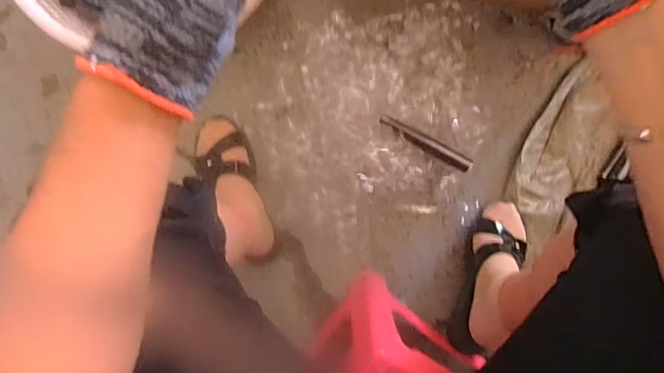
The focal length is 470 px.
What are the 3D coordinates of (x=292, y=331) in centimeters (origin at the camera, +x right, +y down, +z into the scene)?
(-6.4, 23.4, 75.6)

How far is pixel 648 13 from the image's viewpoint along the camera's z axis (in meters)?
0.202

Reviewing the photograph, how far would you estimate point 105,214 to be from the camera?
0.766 ft

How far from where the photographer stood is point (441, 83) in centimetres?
69.3

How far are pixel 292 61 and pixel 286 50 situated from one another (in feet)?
0.069

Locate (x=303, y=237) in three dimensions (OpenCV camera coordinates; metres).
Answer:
(-0.046, 0.081, 0.747)

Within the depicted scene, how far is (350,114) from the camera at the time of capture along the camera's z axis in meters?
0.666

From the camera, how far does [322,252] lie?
2.448 ft

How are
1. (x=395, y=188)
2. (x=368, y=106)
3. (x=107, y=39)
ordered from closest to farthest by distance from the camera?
1. (x=107, y=39)
2. (x=368, y=106)
3. (x=395, y=188)

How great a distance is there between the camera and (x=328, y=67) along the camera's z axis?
70.2 cm

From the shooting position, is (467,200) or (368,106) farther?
(467,200)

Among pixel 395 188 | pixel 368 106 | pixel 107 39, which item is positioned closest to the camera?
pixel 107 39

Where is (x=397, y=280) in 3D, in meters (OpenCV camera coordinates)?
(0.105, 0.150, 0.748)

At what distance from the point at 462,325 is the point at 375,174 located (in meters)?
0.247

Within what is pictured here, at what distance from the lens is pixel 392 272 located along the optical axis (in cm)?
74.7

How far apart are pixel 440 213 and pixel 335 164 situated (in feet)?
0.617

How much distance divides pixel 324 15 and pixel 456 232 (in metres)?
0.406

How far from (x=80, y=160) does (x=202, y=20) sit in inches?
3.53

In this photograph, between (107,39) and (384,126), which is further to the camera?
(384,126)

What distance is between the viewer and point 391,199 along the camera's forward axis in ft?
2.399

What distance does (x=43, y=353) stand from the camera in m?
0.227

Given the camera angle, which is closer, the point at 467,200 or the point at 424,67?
the point at 424,67

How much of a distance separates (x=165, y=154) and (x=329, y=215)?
48.6 centimetres
